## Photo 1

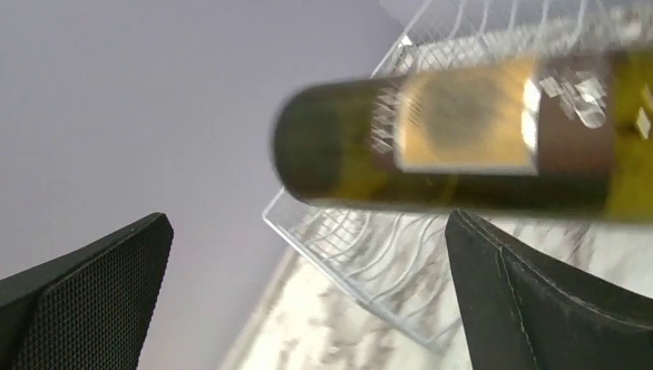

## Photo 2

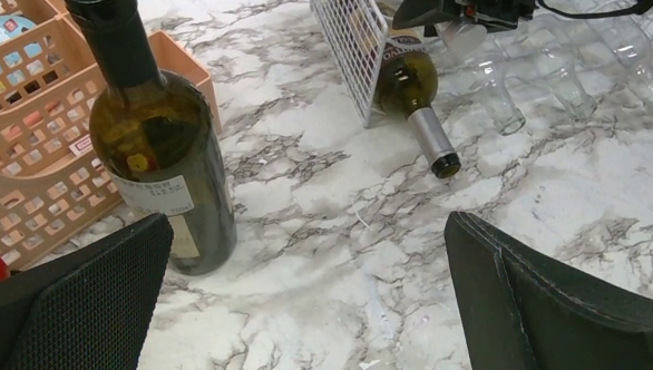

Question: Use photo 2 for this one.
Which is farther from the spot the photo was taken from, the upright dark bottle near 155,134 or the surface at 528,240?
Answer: The surface at 528,240

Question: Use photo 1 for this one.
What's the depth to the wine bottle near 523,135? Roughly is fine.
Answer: 0.18 m

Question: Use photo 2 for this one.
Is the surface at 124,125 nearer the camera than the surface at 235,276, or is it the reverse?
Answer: The surface at 124,125

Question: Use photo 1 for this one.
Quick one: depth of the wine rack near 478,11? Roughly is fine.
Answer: 0.75 m

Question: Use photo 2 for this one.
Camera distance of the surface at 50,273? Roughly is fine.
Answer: 0.09 m

